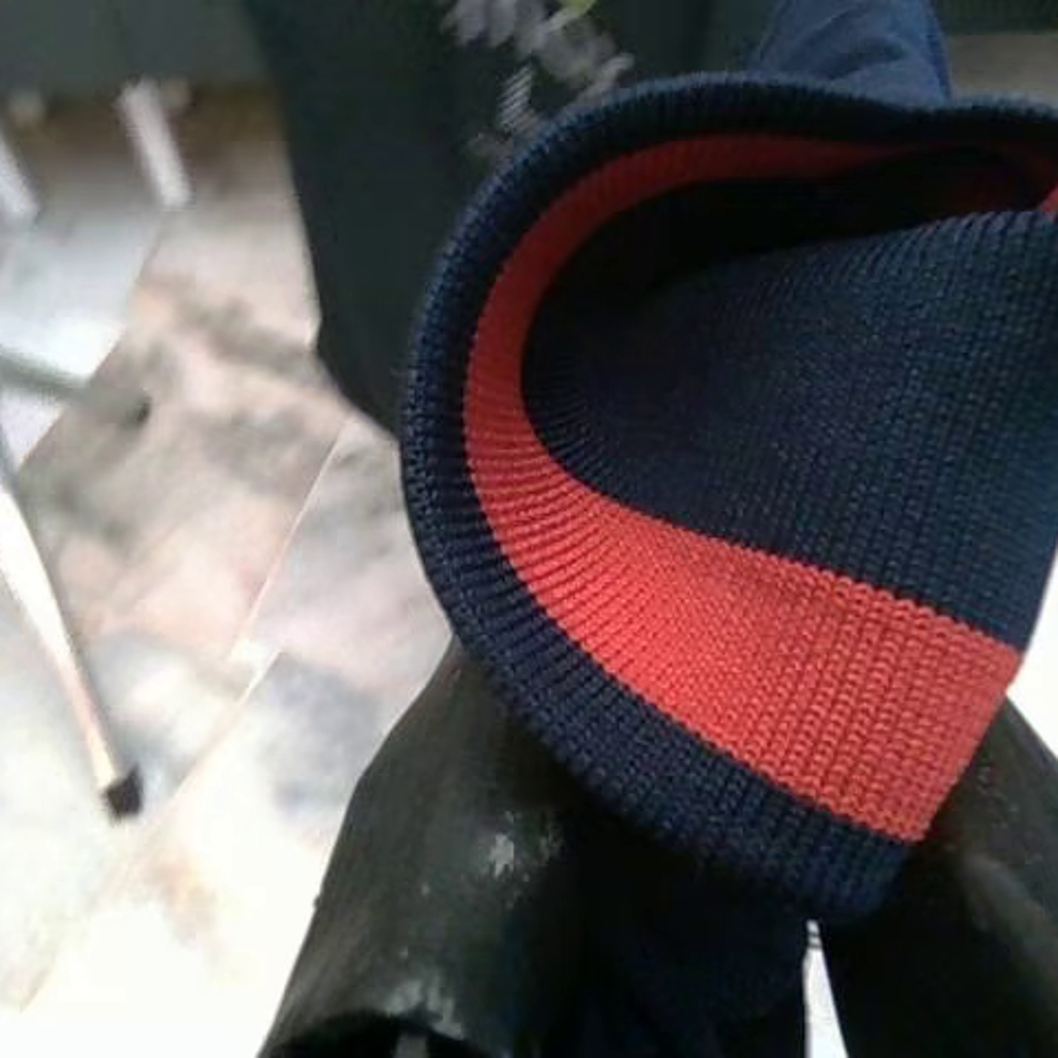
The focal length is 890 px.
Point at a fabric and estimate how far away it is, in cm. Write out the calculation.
Position in the image: (774, 386)
Endpoints: (444, 258), (1045, 574)
Apparent size = sqrt((1045 - 444)**2 + (574 - 258)**2) = 679 px
Physical size ~ 4.5 cm
Depth = focal length * physical size / apparent size = 890 * 4.5 / 679 = 5.9 cm
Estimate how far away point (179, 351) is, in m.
0.963
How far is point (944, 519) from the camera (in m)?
0.055
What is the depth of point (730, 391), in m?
0.065
